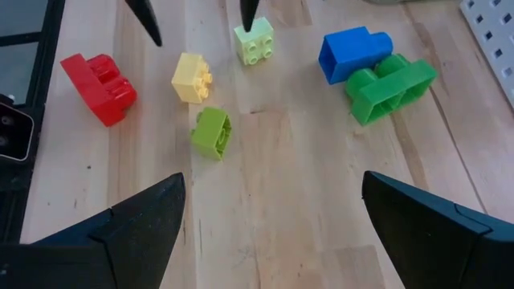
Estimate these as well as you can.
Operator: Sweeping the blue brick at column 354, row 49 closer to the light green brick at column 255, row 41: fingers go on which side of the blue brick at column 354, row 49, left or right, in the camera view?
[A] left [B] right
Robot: B
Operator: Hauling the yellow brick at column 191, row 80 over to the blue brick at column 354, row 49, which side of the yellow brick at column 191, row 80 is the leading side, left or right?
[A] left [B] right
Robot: B
